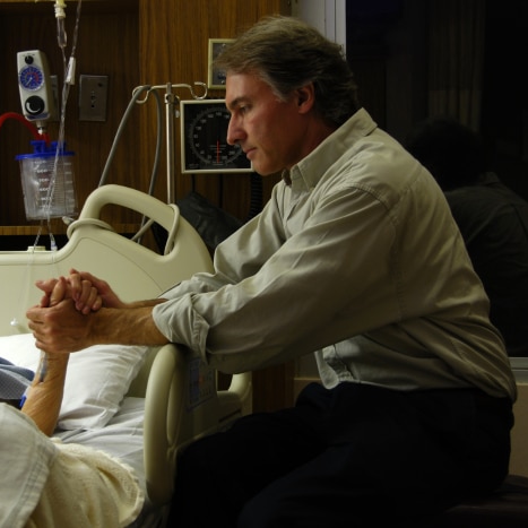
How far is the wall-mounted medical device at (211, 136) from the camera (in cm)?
291.2
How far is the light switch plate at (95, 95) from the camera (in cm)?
333.0
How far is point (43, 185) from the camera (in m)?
3.08
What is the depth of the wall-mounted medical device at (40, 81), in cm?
305.9
